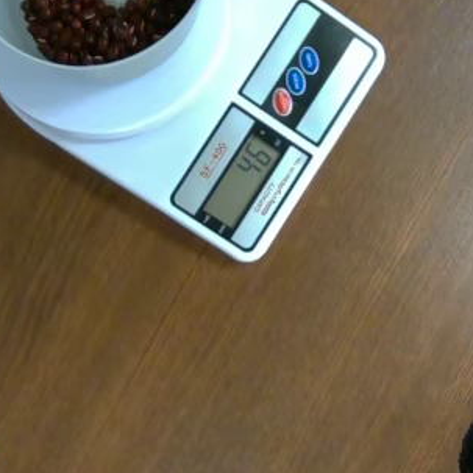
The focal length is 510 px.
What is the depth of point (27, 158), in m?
0.31
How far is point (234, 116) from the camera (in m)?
0.29
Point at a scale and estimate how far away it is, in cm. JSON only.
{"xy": [209, 133], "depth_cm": 28.9}
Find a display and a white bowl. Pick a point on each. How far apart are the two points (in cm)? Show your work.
Display: pixel (258, 156), depth ~ 29.1 cm
White bowl: pixel (5, 0), depth ~ 26.0 cm
Offset in the image plane ~ 15.2 cm
Depth offset = 29.1 - 26.0 = 3.1 cm
Distance = sqrt(offset in the image plane**2 + depth offset**2) = sqrt(15.2**2 + 3.1**2) = 15.5 cm
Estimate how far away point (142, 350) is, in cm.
30.5
